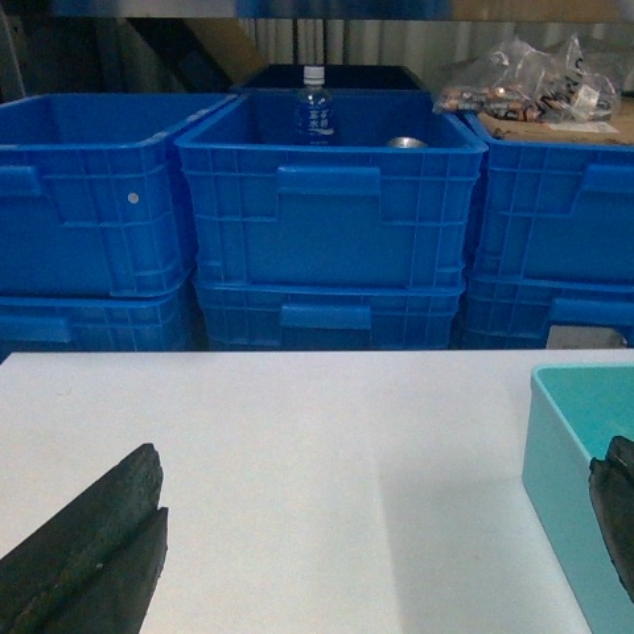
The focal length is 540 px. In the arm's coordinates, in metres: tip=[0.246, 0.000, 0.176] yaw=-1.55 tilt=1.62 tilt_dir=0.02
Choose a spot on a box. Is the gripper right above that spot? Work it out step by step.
Box: pixel (550, 448)
Going straight down, the gripper lands: below the picture
Gap right in the picture ≈ 0.134 m
Gap up in the picture ≈ 0.199 m
Picture right, in the arm's axes = (cos(yaw), sin(yaw)) = (cos(-1.55), sin(-1.55)) = (0.021, -1.000)
Picture up, in the arm's axes = (-sin(yaw), cos(yaw)) = (1.000, 0.021)
Move = gap right × picture right + gap up × picture up = 0.134 × (0.021, -1.000) + 0.199 × (1.000, 0.021) = (0.202, -0.130) m
Goal = tip + move = (0.246, 0.000) + (0.202, -0.130) = (0.448, -0.130) m
Distance to move = √(0.202² + (-0.130)²) = 0.240 m
Lined up (within 0.02 m)? 0.240 ≥ 0.02, so no
